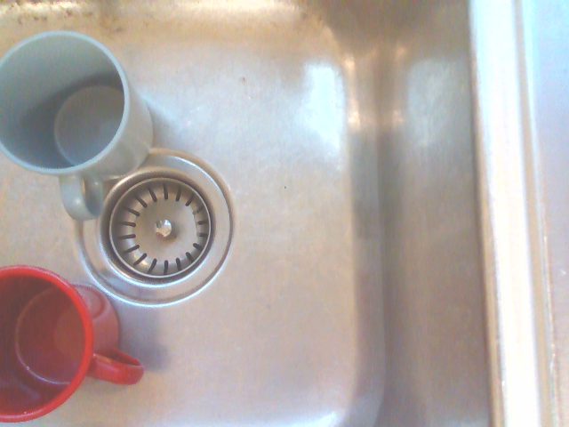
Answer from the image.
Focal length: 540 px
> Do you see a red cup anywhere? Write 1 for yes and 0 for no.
1
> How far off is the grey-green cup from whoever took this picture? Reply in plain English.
From the viewpoint of this photo, the grey-green cup is 39.2 cm away.
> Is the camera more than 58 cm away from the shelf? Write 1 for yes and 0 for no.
I can't answer that: there isn't a shelf in the photo.
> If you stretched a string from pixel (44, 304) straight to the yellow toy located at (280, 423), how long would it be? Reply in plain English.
I don't see the yellow toy anywhere in the frame.
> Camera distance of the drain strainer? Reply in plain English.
Relative to the camera, the drain strainer sits at a depth of 40.6 cm.
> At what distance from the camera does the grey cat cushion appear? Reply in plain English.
I can't spot any grey cat cushion.
